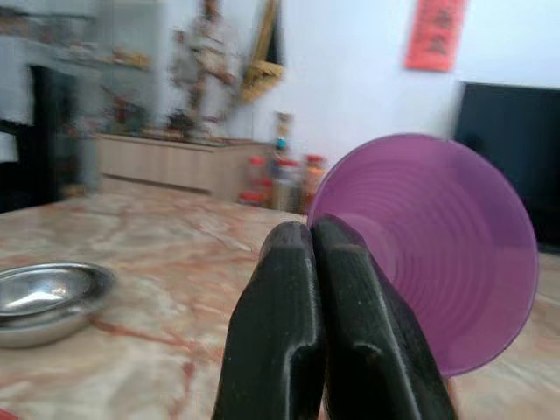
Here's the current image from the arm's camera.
Operator: Depth reading at pixel (450, 220)? [cm]
Robot: 13.9
Operator: Depth of pixel (453, 325) from the viewer? [cm]
Robot: 12.6
Operator: distance from pixel (107, 373) to pixel (38, 268)? [cm]
Robot: 22.0
Operator: Find the distance between pixel (107, 373) and the camera. [cm]
Robot: 37.1
Operator: I need to know which of pixel (38, 268) and pixel (408, 225) is farther from the camera.
Robot: pixel (38, 268)
Operator: Which of pixel (152, 346) and pixel (197, 263) is at the front, depth-wise?
Robot: pixel (152, 346)
